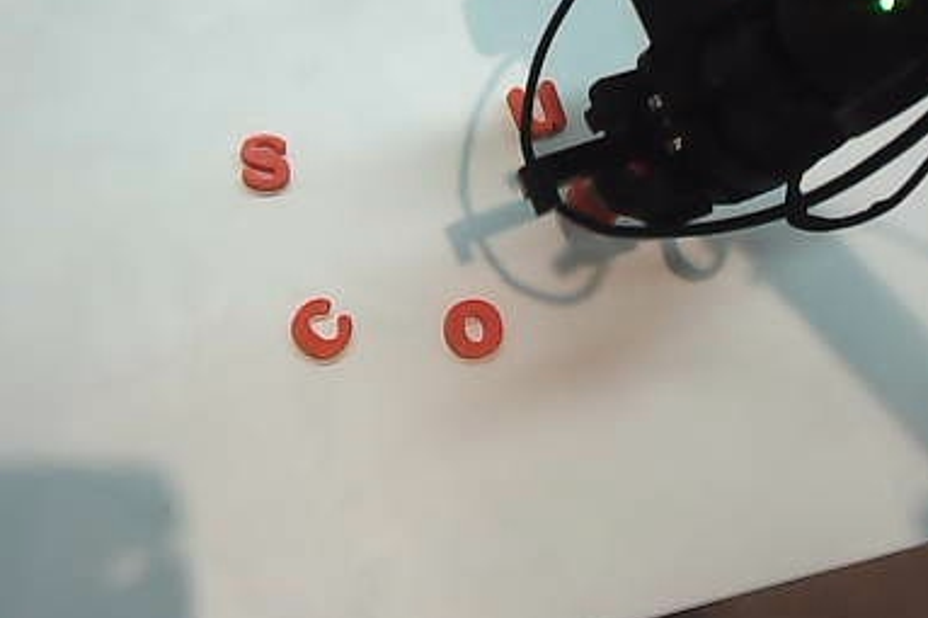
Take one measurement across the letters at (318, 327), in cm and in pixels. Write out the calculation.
Physical span ≈ 2.5 cm
Opposite edges: (299, 308), (342, 351)
Span in the image = √((342 − 299)² + (351 − 308)²) = 61 px
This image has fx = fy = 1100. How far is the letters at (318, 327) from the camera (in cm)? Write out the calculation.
Depth = focal length × physical span / span in the image = 1100 × 2.5 / 61 = 45.1 cm
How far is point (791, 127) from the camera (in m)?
0.341
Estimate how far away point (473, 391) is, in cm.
44.9
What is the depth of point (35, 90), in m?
0.448
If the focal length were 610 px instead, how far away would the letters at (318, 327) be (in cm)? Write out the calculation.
Depth = focal length × physical span / span in the image = 610 × 2.5 / 61 = 25.0 cm
